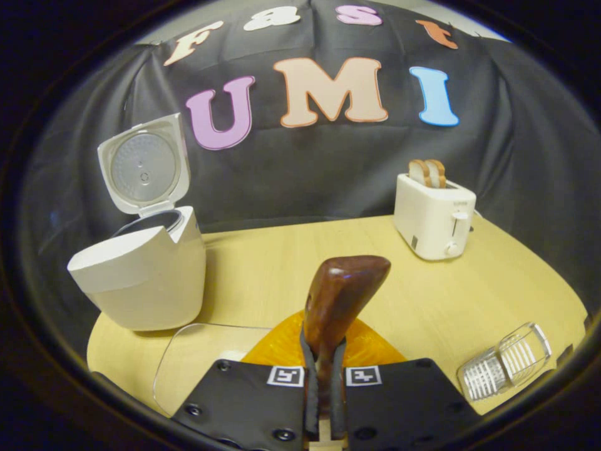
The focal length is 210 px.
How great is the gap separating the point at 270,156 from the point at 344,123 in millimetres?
288

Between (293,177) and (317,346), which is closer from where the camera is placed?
(317,346)

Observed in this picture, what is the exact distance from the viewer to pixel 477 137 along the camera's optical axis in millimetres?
493

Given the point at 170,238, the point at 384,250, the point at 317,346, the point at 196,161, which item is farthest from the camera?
the point at 196,161

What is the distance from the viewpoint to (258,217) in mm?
792

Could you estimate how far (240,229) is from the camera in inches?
32.51

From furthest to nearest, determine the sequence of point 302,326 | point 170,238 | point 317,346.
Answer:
point 170,238 → point 302,326 → point 317,346

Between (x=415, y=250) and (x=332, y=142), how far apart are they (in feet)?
1.556

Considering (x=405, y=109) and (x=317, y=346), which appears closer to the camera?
(x=317, y=346)

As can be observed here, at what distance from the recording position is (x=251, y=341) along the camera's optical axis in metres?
0.251

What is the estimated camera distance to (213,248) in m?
0.562

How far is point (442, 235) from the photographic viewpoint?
33.3 cm

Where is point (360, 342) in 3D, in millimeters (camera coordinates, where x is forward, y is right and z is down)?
(89, 30, 72)

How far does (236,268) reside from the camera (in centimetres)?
45.0

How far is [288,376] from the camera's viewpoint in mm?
59

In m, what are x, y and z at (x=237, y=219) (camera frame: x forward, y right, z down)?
(0.806, -0.261, -0.029)

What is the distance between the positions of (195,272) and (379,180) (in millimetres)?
647

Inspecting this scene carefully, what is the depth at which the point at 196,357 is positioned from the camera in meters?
0.216

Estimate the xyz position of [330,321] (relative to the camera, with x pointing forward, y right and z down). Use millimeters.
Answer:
(78, 12, 48)

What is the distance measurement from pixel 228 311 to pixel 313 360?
0.970 feet

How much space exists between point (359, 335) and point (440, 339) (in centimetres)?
22.1

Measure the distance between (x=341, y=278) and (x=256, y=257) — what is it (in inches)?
17.43
